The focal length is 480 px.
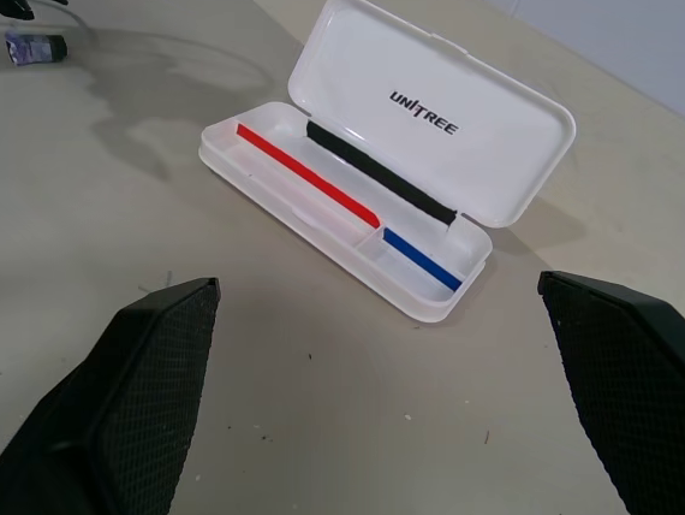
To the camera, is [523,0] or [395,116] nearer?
[395,116]

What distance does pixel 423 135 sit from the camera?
1.035 feet

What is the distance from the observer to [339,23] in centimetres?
32.5

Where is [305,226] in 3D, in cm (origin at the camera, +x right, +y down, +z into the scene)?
(-2.2, -1.8, 28.3)

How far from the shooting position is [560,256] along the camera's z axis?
13.05 inches

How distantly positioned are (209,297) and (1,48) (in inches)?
15.02

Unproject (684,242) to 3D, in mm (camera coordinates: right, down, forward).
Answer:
(272, -12, 373)

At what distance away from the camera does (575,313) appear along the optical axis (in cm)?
8.8

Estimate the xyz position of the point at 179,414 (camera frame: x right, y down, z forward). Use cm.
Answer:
(-2.7, 2.6, 7.9)

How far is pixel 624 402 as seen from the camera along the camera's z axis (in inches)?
2.87

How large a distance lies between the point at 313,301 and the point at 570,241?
204 millimetres

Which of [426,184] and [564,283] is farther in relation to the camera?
[426,184]

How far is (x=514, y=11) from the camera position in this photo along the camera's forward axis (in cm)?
63.8

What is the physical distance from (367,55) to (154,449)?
0.305 meters

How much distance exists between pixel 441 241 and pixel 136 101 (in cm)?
24.2

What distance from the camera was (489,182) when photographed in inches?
11.88

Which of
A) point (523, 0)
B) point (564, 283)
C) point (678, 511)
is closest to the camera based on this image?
point (678, 511)

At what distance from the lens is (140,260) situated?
0.258 m

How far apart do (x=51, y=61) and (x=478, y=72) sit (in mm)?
307

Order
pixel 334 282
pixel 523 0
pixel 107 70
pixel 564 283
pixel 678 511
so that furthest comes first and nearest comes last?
pixel 523 0, pixel 107 70, pixel 334 282, pixel 564 283, pixel 678 511

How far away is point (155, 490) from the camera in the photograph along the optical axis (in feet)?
0.225

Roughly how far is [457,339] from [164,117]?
25.5 cm
